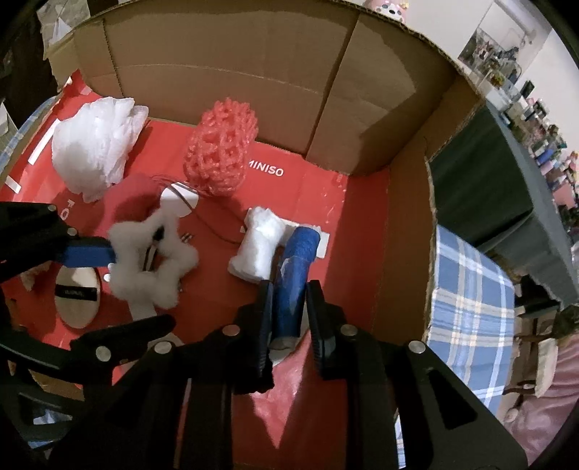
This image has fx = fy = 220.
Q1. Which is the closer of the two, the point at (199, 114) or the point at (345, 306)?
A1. The point at (345, 306) is in front.

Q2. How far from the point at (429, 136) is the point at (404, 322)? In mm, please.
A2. That's roughly 115 mm.

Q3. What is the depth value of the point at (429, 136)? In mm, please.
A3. The point at (429, 136) sits about 115 mm away.

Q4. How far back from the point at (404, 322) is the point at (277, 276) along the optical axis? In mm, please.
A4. The gap is 32 mm.

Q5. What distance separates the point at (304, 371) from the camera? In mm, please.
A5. Close to 128 mm.

